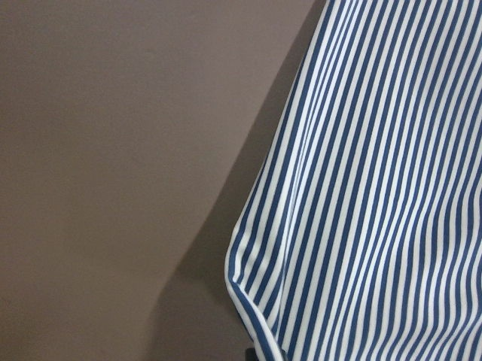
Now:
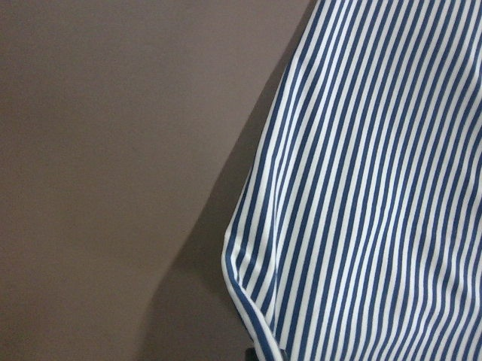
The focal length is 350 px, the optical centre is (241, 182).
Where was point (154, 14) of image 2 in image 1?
[155, 20]
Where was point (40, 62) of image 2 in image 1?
[39, 69]
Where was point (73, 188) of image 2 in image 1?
[70, 199]
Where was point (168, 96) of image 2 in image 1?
[169, 104]
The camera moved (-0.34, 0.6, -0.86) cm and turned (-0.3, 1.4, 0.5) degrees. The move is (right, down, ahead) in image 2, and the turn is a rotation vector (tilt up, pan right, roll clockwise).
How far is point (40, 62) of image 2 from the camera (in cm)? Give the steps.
Same point in image 1: (39, 69)
Lens distortion: small
Without the rotation = (39, 69) rotated by (0.3, -1.4, -0.5) degrees = (26, 67)
Parallax in x = 26 − 40 = -14 px
Pixels from centre = 26 − 241 = -215 px
Depth = (focal length × move right − pixels from centre × move ahead) ÷ parallax = (350 × (-0.34) − (-215) × (-0.86)) ÷ (-14) = (-119 − 184.9) ÷ (-14) = -303.9 ÷ (-14) = 21.7 cm
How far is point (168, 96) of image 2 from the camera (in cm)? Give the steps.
Same point in image 1: (169, 104)
Lens distortion: small
Without the rotation = (169, 104) rotated by (0.3, -1.4, -0.5) degrees = (159, 102)
Parallax in x = 159 − 168 = -9 px, too small to triangulate
Estimated depth ≈ 22.1 cm
